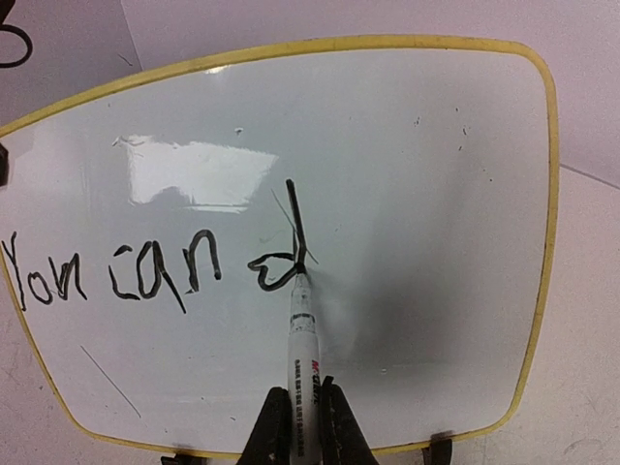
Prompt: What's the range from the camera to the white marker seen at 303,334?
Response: The camera is 10.5 centimetres from the white marker seen at 303,334.

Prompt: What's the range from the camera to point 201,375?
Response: The camera is 14.8 centimetres from point 201,375.

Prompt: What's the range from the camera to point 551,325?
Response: The camera is 22.2 centimetres from point 551,325.

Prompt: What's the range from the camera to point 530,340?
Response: The camera is 13.3 centimetres from point 530,340.

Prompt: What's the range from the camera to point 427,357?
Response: The camera is 13.9 centimetres from point 427,357.

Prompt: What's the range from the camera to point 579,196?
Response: The camera is 31.7 centimetres from point 579,196.

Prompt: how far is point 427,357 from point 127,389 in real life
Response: About 15.9 centimetres.

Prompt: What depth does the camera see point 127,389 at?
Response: Around 15.6 centimetres.

